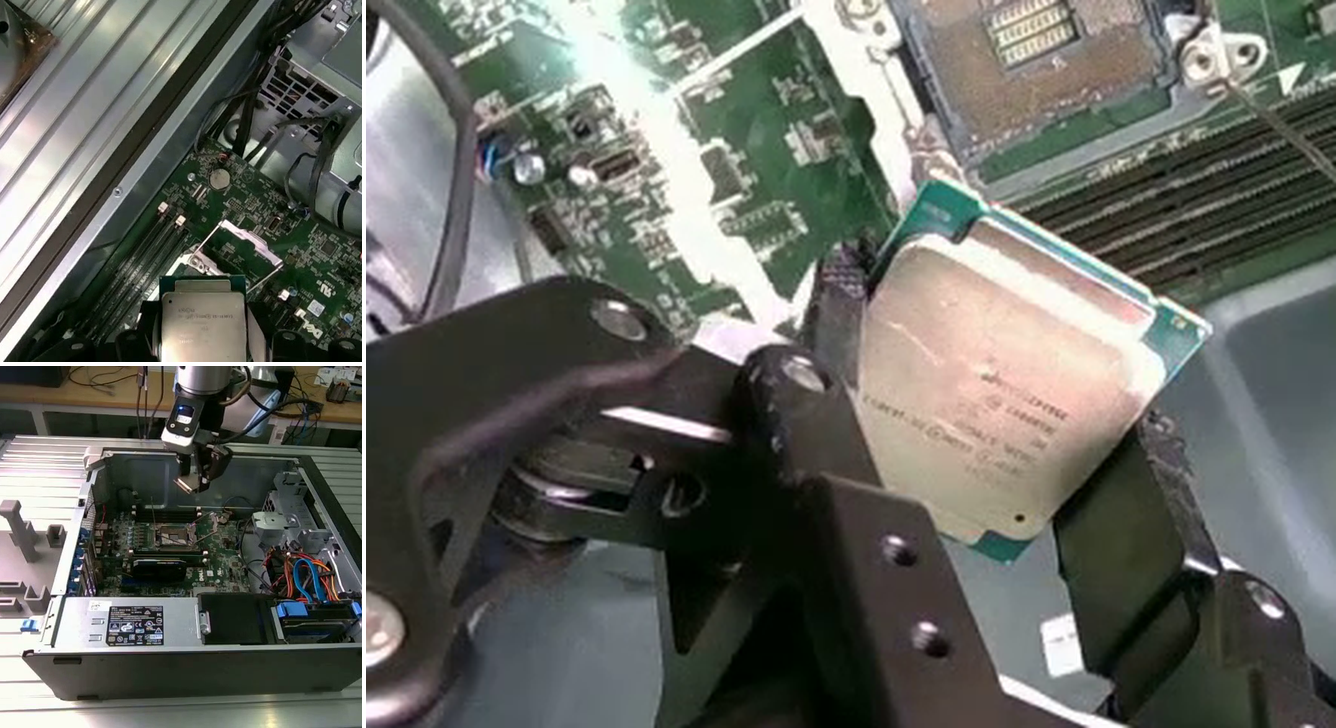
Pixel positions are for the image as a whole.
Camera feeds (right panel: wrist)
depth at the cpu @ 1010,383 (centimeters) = 14.6
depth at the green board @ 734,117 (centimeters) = 27.0
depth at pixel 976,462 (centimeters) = 15.4
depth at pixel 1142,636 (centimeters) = 12.9
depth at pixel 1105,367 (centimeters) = 14.4
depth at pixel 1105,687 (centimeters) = 20.4
